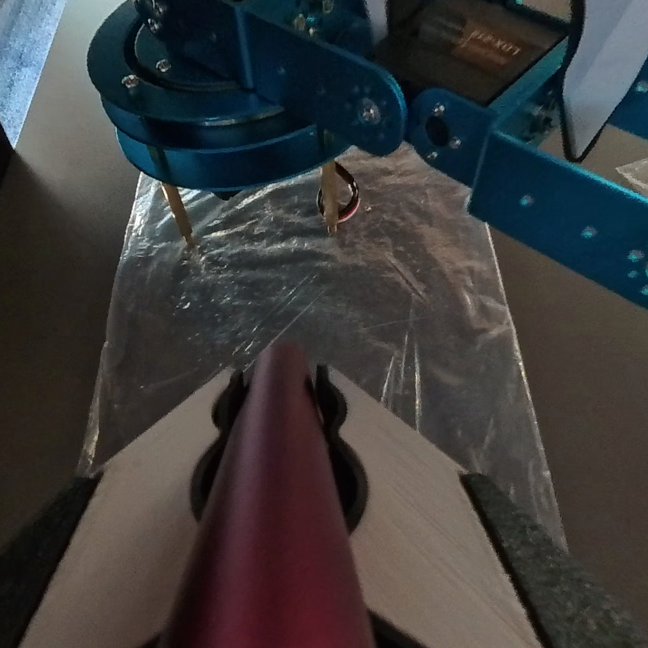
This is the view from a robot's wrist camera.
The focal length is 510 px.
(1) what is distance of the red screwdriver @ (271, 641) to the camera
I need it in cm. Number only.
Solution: 4.5
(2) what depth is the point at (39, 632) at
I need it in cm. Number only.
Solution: 5.8
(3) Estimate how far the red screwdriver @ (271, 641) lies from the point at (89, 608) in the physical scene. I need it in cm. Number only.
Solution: 3.2
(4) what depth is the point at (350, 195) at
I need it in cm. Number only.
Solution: 27.6
